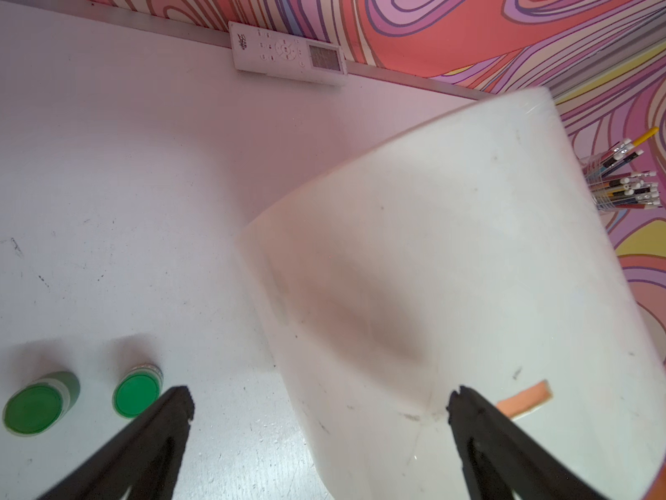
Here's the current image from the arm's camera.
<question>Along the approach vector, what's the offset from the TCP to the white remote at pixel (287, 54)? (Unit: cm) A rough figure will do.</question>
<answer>About 35 cm.</answer>
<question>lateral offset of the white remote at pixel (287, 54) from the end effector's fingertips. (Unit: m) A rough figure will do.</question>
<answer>0.04 m to the left.</answer>
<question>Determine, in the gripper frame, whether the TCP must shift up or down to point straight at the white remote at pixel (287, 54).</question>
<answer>Up.</answer>
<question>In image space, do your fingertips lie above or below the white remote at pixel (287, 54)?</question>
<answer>Below.</answer>
